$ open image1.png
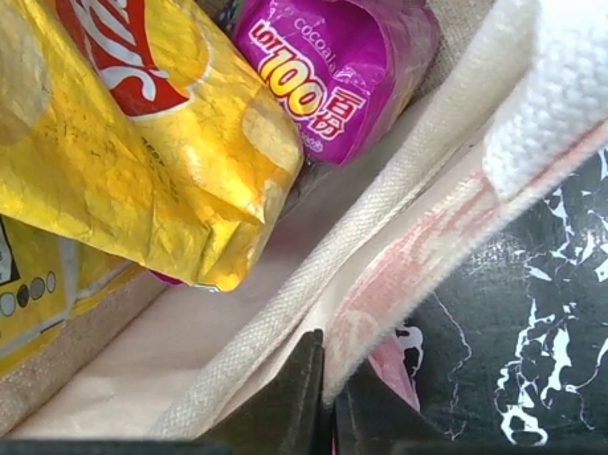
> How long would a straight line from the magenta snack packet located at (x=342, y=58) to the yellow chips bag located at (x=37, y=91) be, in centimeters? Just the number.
10.7
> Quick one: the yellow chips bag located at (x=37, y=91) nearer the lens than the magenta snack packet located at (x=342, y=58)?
Yep
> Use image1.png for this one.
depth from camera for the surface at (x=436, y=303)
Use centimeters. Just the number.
33.7
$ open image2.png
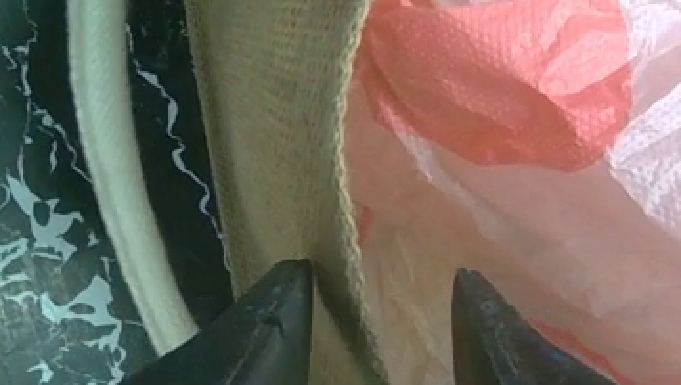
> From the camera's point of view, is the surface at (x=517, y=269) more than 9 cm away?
Yep
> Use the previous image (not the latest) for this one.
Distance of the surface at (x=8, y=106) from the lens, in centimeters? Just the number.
12.3
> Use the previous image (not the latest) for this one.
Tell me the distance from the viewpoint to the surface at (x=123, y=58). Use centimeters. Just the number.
16.0
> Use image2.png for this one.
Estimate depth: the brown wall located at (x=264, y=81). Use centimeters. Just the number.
14.5
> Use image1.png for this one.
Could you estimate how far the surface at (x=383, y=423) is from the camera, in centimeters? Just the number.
8.5
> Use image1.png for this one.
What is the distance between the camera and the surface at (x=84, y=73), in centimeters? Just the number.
13.9
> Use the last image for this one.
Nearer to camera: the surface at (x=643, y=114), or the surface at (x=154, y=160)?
surface at (x=643, y=114)
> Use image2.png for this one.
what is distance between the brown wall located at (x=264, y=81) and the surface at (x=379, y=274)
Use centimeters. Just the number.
6.5
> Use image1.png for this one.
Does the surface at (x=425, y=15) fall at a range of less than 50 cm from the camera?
Yep
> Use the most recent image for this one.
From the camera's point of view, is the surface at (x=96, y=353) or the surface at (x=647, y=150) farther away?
surface at (x=96, y=353)
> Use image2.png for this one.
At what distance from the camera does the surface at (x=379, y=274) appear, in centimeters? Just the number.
19.2
